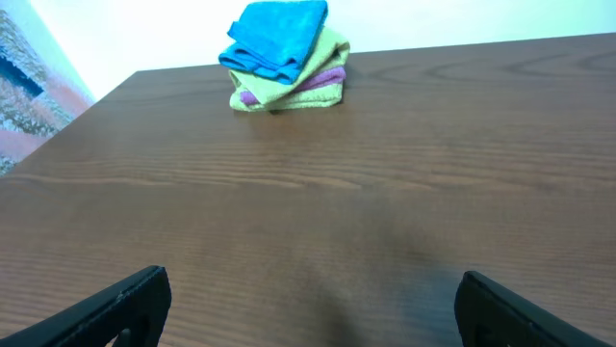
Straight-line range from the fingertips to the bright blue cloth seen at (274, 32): 40.8cm.
